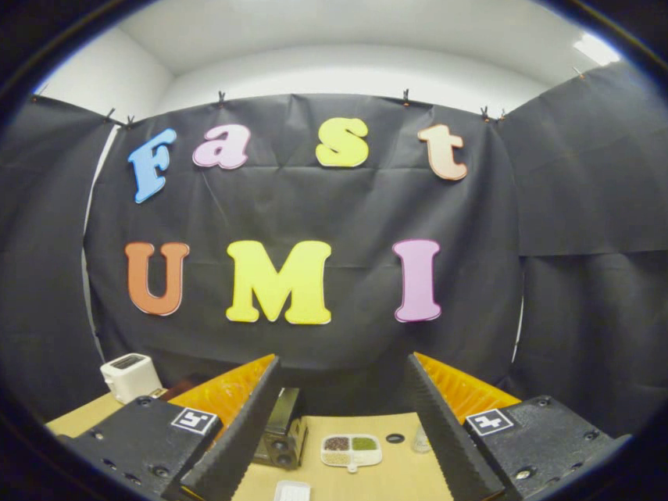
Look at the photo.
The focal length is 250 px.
Input: Judge whether the point at (298, 420) lies more than 200 millimetres away from the camera.
Output: yes
Input: Need depth of the point at (437, 242) from the camera. Measure in millimeters. Roughly is fine.
Output: 809 millimetres
Input: From the point at (213, 266), how far is the point at (341, 162)? Measure in millimeters. Roughly is fine.
Output: 621 millimetres
Input: How far is the point at (290, 381) from where the picture was taken? Measure in millimeters. Roughly is fine.
Output: 734 millimetres
Input: I want to know how far the point at (213, 266) is from the camera. Measure in millimeters. Roughly is fine.
Output: 809 millimetres
Input: depth from camera for the point at (341, 162)
Measure in millimeters. Roughly is fine.
Output: 869 millimetres
